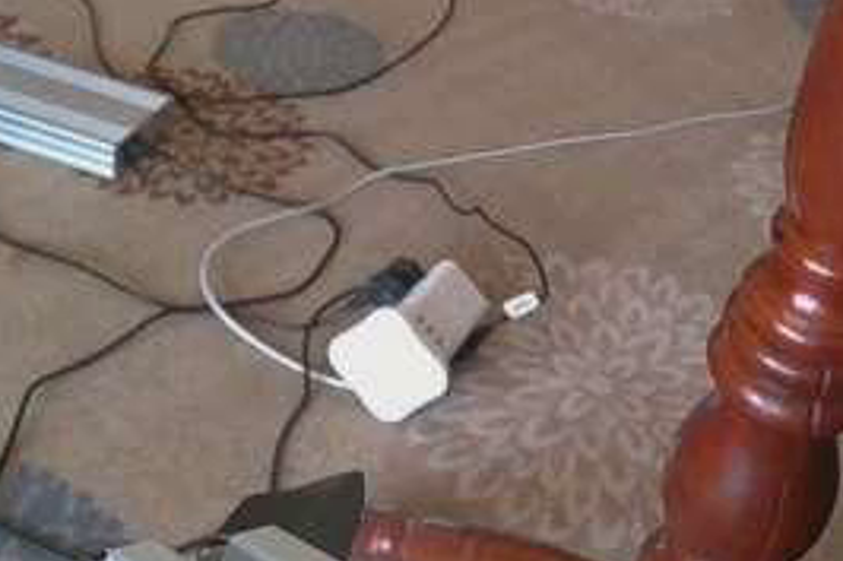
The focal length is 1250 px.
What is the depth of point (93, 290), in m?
1.316
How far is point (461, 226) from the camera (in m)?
1.531
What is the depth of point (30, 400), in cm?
117.6
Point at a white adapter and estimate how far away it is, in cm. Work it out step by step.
Pixel: (394, 353)
Edge pixels: (392, 309), (449, 388)
Size in pixels = sqrt((449 - 392)^2 + (388 - 309)^2) = 97 px
True size ≈ 9.6 cm
Distance from the camera = focal length * true size / size in pixels = 1250 * 9.6 / 97 = 123.7 cm
